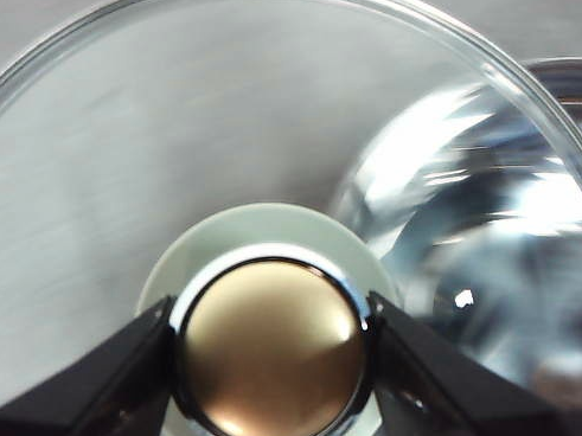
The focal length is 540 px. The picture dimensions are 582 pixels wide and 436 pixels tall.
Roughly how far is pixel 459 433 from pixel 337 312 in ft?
0.126

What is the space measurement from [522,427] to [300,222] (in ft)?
0.236

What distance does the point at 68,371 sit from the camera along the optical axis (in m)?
0.095

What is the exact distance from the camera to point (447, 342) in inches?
4.25

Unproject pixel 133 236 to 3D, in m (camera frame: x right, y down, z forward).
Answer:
(-0.117, 0.014, 0.395)

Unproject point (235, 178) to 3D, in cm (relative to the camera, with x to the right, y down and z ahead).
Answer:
(-4.2, -3.0, 40.2)

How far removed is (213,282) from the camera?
121 millimetres

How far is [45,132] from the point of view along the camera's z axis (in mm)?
417

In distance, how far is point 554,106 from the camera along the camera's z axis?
0.613ft

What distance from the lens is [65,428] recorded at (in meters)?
0.082

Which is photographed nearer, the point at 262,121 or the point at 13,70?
the point at 13,70

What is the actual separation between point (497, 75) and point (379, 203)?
10.1 centimetres

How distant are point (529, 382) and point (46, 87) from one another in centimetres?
43.2

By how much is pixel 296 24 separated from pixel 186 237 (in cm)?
33.0

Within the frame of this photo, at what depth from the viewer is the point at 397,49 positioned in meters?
0.422

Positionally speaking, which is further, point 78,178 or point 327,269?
point 78,178

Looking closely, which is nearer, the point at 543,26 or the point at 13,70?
the point at 13,70

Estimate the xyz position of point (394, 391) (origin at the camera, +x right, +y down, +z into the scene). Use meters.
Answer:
(0.022, 0.037, 0.118)

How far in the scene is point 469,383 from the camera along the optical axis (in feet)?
0.313

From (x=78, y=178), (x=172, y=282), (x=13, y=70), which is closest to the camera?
(x=172, y=282)

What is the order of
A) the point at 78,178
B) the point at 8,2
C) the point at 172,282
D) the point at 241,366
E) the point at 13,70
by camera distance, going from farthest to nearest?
the point at 8,2 → the point at 78,178 → the point at 13,70 → the point at 172,282 → the point at 241,366

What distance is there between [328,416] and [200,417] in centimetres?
2.8

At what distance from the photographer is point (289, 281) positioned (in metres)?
0.121
